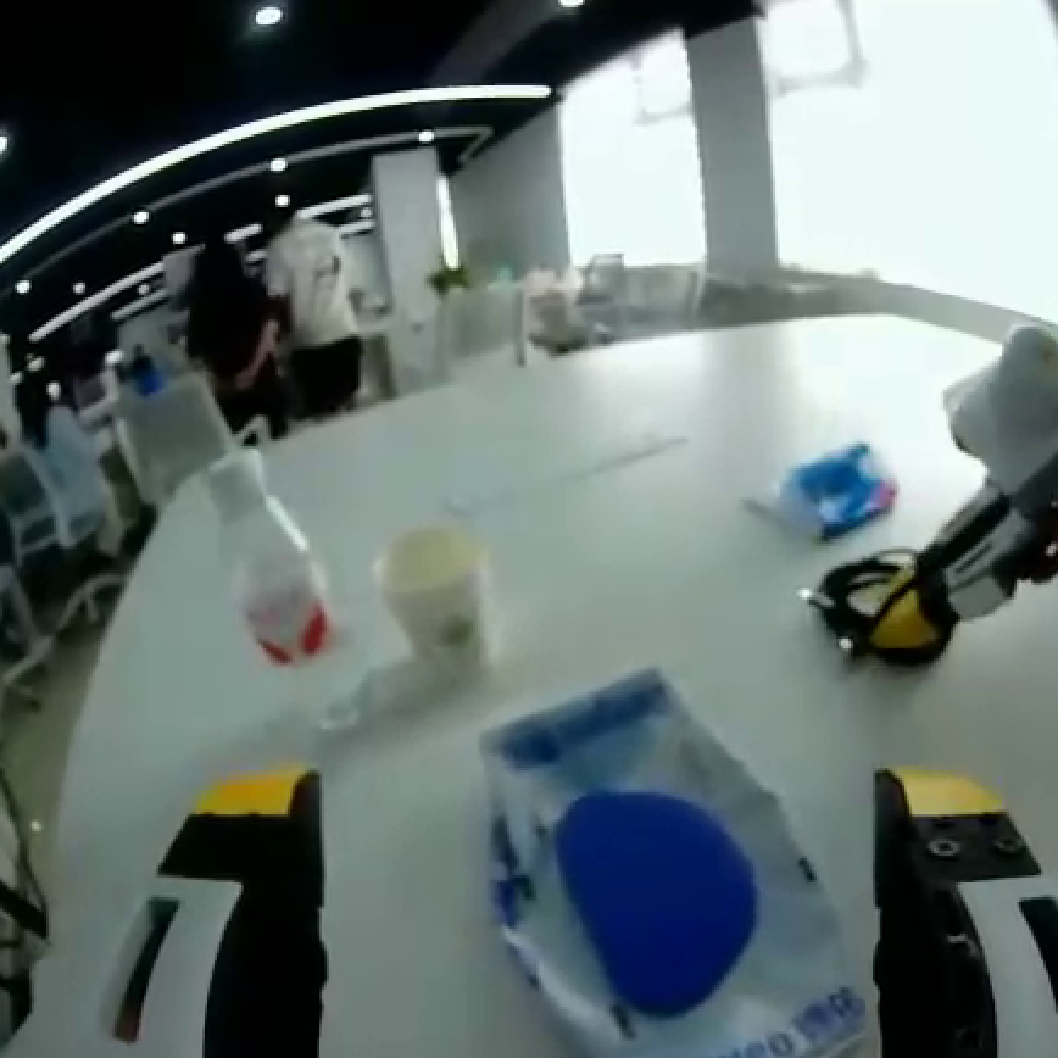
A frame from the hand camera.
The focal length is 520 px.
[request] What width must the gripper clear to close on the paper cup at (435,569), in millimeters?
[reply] 57 mm or so.
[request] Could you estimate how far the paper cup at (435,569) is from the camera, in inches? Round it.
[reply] The depth is 12 in.
